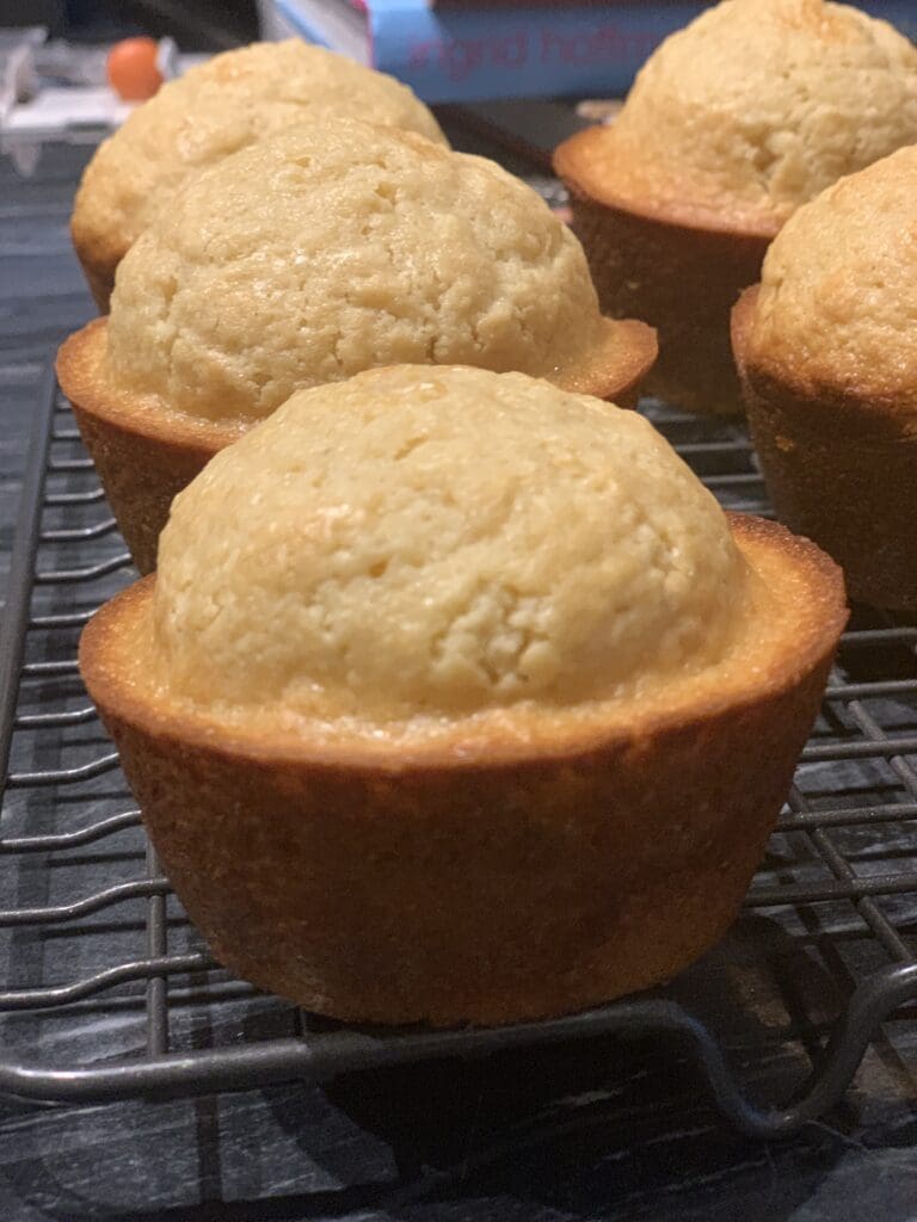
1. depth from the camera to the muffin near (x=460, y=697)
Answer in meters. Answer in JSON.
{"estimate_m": 0.199}
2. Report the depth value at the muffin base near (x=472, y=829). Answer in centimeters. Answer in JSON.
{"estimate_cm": 19.7}
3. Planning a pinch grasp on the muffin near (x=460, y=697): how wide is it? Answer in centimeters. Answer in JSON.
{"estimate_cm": 7.2}
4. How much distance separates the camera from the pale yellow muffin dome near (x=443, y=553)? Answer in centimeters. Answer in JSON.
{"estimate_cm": 20.2}
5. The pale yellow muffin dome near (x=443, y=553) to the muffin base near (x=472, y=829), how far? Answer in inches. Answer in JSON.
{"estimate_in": 1.1}
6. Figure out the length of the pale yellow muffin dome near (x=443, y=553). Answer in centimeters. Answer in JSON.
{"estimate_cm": 5.7}
